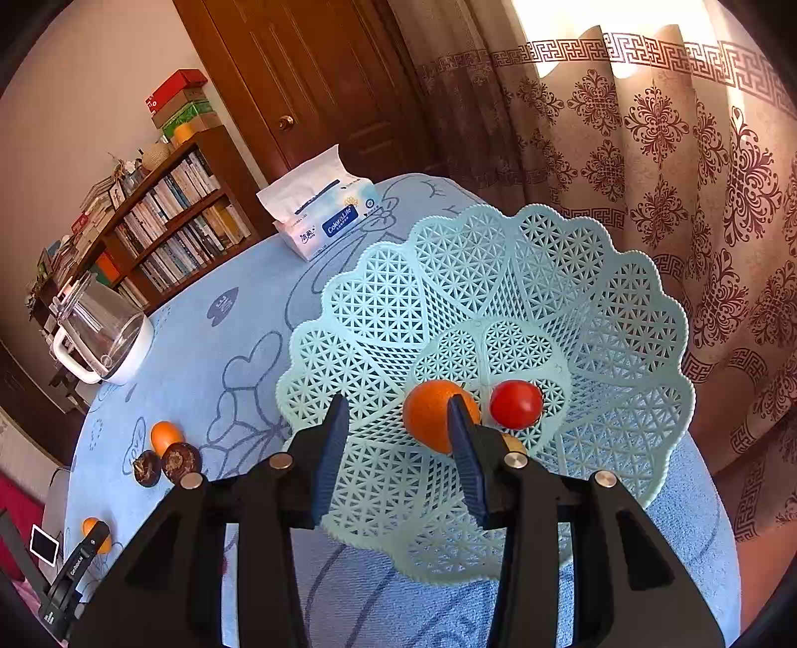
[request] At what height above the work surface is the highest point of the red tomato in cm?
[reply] 2.4 centimetres
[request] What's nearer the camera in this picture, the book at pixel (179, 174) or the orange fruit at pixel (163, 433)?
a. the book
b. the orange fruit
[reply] b
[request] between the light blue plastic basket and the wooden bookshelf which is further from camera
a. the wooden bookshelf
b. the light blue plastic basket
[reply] a
